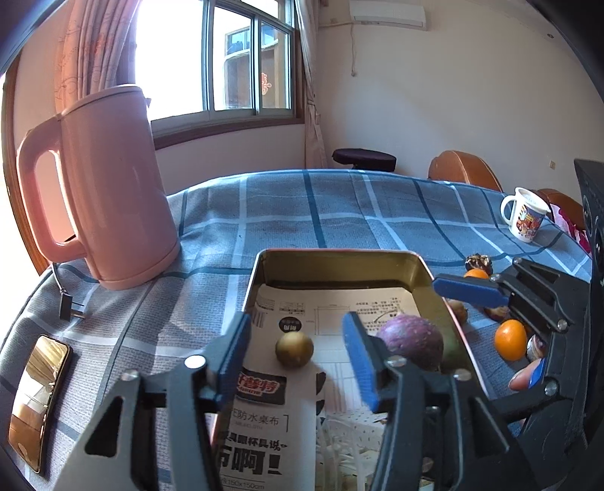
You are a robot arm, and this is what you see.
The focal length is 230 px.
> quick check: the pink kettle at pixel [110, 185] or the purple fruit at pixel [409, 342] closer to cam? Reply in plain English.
From the camera's viewpoint, the closer of the pink kettle at pixel [110, 185] and the purple fruit at pixel [409, 342] is the purple fruit.
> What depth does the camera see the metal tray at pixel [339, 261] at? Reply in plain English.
Measured from the camera, the metal tray at pixel [339, 261] is 0.208 m away.
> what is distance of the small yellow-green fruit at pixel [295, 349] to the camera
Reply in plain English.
From the lens, the small yellow-green fruit at pixel [295, 349] is about 0.147 m away.
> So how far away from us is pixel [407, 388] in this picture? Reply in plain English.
The estimated depth of pixel [407, 388] from the camera is 0.060 m.
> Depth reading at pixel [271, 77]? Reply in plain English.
From the look of it, pixel [271, 77] is 1.597 m from the camera.
